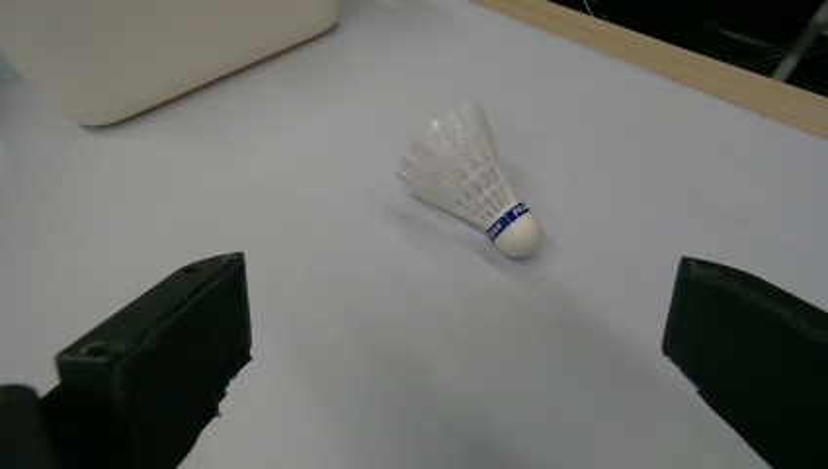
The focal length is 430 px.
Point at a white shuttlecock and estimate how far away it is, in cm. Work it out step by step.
Location: (479, 180)
Edges: (428, 122), (490, 241)
Size in pixels = √((490 − 428)² + (241 − 122)²) = 134 px
Actual size ≈ 7.0 cm
Depth = focal length × actual size / size in pixels = 430 × 7.0 / 134 = 22.5 cm
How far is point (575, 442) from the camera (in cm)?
16.9
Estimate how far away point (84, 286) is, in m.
0.23
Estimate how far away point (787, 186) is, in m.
0.25
